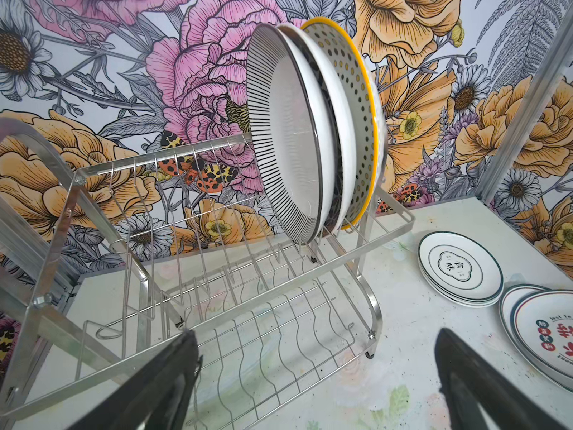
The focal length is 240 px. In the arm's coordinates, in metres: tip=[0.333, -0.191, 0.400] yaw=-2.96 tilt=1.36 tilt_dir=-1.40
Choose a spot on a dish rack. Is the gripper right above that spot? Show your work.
Dish rack: at (160, 154)
Where the gripper would land: below the image
Offset right in the image ~ -0.200 m
Offset up in the image ~ 0.251 m
Image right, in the arm's axes = (cos(yaw), sin(yaw)) = (cos(-2.96), sin(-2.96)) = (-0.984, -0.181)
Image up, in the arm's axes = (-sin(yaw), cos(yaw)) = (0.181, -0.984)
Move = offset right * image right + offset up * image up = -0.200 * (-0.984, -0.181) + 0.251 * (0.181, -0.984) = (0.242, -0.211) m
Goal = tip + move = (0.333, -0.191) + (0.242, -0.211) = (0.575, -0.402) m
Distance to move = sqrt(0.242**2 + (-0.211)**2) = 0.321 m
Lined up (within 0.02 m)? 0.321 >= 0.02, so no
